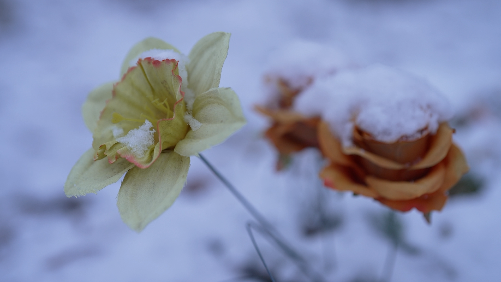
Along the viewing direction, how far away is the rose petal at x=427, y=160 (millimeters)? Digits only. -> 156
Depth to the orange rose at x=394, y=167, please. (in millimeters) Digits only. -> 157
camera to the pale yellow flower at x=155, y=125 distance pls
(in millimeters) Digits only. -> 163
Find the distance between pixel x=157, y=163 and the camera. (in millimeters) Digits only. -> 152
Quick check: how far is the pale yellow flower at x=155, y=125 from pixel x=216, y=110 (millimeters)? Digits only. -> 40
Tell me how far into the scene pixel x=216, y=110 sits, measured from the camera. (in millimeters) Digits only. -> 139
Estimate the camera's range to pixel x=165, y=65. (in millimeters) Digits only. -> 149
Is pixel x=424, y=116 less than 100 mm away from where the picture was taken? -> No
